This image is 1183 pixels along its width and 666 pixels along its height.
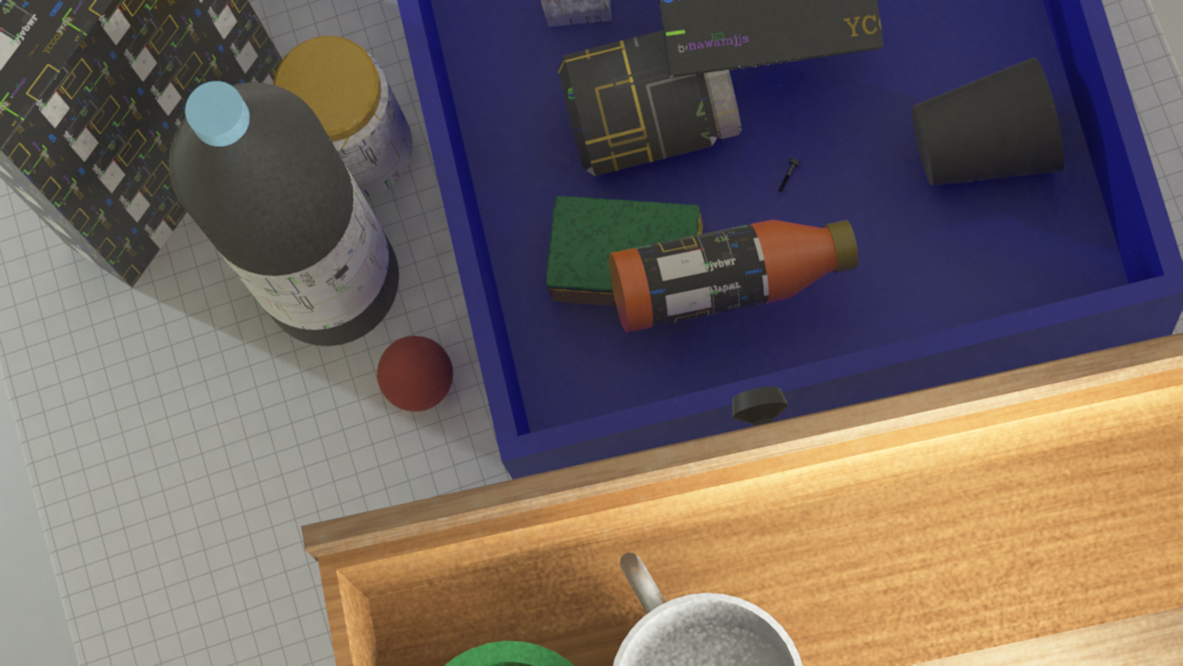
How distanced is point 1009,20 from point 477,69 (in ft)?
1.107

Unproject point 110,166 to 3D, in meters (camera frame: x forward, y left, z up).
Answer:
(1.536, 0.282, 0.097)

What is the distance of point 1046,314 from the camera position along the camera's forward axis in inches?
58.14

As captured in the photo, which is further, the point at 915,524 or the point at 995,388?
the point at 915,524

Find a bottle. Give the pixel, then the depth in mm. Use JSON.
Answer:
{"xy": [725, 270], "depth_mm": 1540}

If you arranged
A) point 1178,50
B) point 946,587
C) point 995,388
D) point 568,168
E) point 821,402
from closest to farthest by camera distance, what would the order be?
point 995,388 → point 946,587 → point 821,402 → point 568,168 → point 1178,50

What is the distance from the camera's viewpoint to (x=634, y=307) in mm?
1536

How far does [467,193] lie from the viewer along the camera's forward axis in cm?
158.2

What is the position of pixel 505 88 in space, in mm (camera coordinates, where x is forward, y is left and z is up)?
(1670, 55, 156)

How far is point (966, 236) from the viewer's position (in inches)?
63.57

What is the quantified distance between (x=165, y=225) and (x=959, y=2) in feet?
1.706

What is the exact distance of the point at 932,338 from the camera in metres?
1.480

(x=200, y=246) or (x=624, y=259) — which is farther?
(x=200, y=246)

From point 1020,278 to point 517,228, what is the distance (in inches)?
12.32

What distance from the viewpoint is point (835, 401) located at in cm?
153.0

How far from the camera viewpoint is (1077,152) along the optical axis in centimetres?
162.2

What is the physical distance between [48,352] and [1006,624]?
668mm

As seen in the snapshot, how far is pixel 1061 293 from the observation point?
1.599 metres

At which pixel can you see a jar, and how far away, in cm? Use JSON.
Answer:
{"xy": [351, 107], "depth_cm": 155.4}
